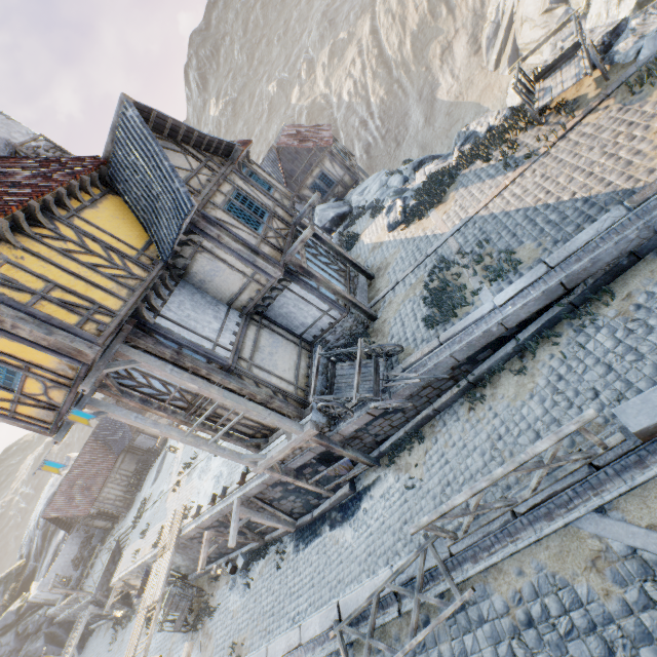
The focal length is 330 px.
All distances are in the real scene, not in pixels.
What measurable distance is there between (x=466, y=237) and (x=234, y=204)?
7.58 metres

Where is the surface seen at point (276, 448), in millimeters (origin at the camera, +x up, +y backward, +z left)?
(-4096, -11250, 1775)

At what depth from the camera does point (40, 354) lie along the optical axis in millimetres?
6859

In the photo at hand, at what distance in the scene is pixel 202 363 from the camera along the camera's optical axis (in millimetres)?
9453

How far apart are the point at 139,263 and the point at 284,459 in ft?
26.4

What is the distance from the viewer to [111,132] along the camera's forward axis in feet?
31.6

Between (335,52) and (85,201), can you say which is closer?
(85,201)

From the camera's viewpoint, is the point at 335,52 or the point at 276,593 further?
the point at 335,52

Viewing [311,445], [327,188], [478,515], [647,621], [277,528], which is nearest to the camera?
[647,621]

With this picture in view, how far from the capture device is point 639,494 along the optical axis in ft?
14.8

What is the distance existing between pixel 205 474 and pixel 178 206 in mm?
15392

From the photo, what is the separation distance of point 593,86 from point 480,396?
9.29 metres

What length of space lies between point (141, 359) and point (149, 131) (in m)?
6.16

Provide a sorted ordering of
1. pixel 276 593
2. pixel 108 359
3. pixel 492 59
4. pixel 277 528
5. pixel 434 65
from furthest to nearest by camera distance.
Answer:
pixel 434 65 → pixel 492 59 → pixel 277 528 → pixel 276 593 → pixel 108 359

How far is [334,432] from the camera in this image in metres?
10.8

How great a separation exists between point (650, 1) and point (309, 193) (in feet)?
74.0

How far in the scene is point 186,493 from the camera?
19719 mm

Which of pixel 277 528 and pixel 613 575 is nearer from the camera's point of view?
pixel 613 575

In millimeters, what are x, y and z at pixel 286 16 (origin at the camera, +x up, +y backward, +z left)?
(74630, -78688, 9959)

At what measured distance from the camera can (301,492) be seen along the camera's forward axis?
1354 cm

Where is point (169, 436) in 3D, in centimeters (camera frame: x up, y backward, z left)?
(-346, -1051, 507)

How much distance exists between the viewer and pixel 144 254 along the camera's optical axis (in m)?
9.43

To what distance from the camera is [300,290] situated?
11492 mm
